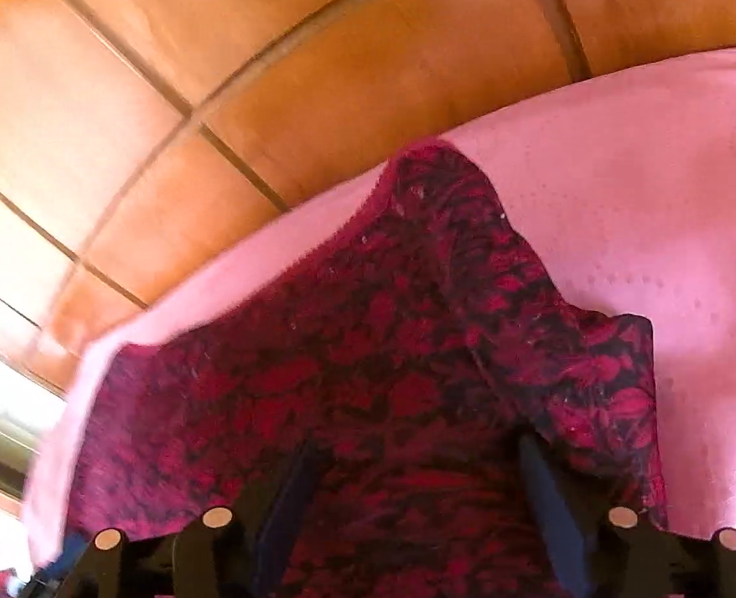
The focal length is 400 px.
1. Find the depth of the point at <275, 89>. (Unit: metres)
Roughly 0.378 metres
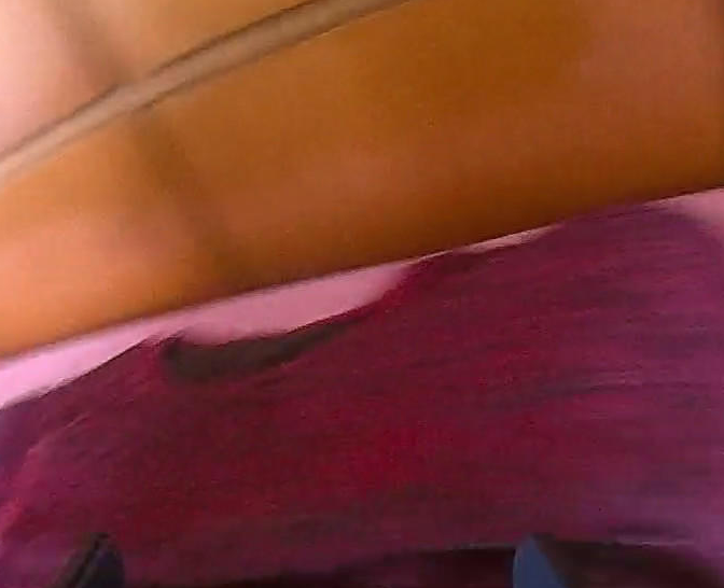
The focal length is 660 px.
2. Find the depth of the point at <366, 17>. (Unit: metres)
Roughly 0.379 metres
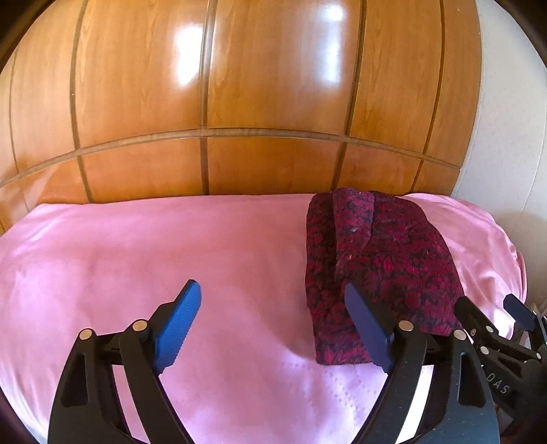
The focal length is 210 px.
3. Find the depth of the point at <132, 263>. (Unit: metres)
Roughly 0.304 metres
